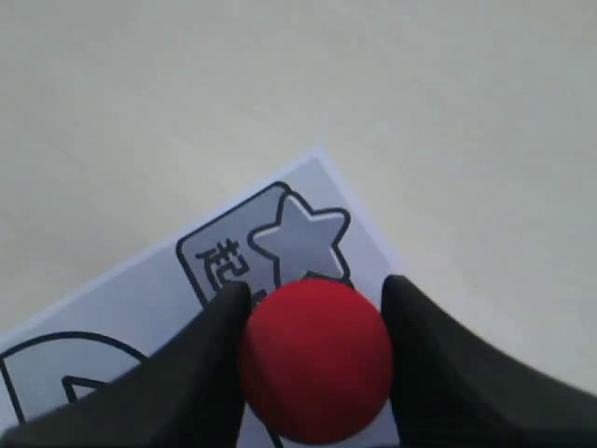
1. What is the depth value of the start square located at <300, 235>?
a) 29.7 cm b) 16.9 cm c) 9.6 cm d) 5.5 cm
b) 16.9 cm
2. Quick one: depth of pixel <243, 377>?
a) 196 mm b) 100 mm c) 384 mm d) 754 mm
b) 100 mm
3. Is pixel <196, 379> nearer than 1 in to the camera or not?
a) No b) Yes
a) No
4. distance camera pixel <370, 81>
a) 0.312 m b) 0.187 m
b) 0.187 m
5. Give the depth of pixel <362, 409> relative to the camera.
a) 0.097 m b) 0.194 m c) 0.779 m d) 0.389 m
a) 0.097 m
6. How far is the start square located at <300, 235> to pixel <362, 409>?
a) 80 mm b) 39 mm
a) 80 mm
